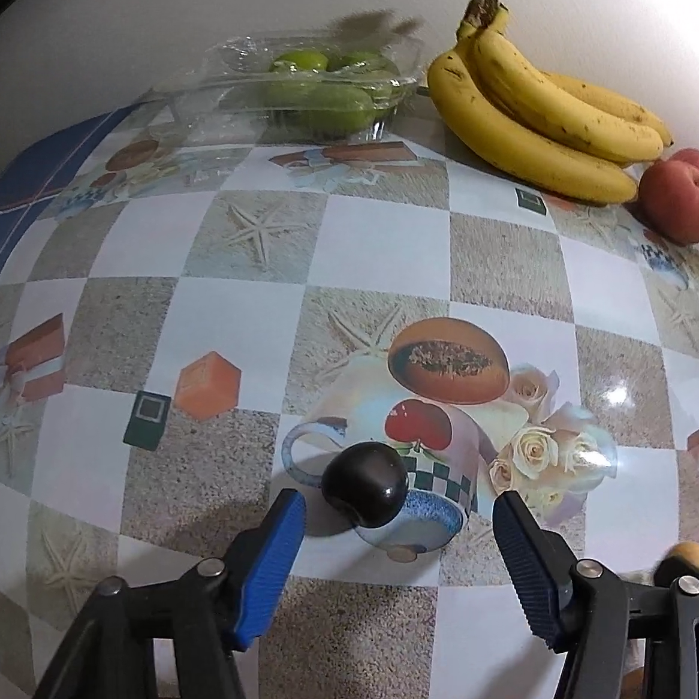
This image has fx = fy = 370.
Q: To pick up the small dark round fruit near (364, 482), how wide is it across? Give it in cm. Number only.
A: 2.8
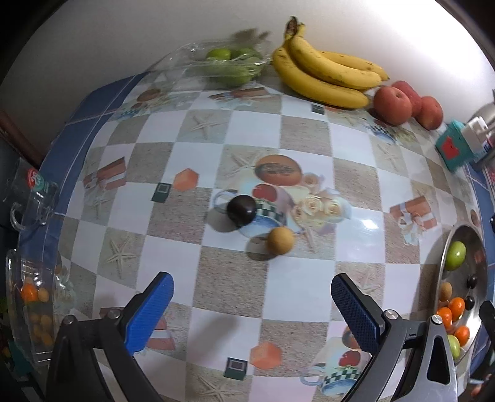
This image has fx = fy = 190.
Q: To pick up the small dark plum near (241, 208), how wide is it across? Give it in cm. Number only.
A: 2.8
